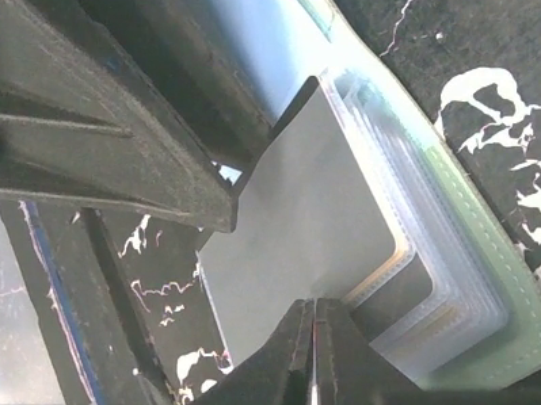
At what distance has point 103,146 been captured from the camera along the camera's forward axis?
0.163 metres

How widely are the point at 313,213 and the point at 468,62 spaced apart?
55 mm

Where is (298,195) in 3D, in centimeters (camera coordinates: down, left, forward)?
(-0.2, -0.8, 16.3)

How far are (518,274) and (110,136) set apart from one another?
0.356 ft

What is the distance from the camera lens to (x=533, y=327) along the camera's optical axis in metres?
0.125

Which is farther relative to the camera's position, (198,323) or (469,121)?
(198,323)

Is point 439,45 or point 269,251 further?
point 269,251

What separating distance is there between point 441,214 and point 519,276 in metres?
0.023

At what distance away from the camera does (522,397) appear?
0.105ft

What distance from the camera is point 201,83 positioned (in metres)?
0.173

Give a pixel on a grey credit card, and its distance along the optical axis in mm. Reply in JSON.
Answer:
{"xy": [304, 222], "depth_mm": 161}

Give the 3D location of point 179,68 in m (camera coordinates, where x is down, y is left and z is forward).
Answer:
(-0.038, 0.025, 0.172)

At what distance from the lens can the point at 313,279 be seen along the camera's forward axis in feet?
0.524

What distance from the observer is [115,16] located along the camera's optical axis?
0.169 m

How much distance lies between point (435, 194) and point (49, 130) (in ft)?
0.345

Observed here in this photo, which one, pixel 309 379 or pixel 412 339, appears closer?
pixel 309 379

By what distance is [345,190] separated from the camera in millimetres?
149

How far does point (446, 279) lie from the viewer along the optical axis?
128mm
